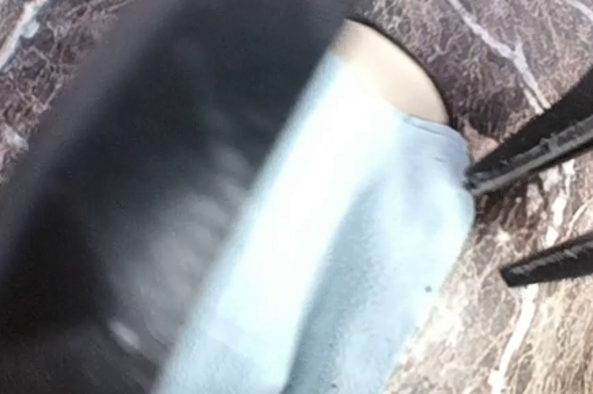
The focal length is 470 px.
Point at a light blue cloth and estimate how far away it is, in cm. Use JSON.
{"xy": [350, 234], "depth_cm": 11.2}
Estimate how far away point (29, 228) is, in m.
0.088
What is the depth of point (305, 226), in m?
0.110
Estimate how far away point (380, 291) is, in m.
0.109
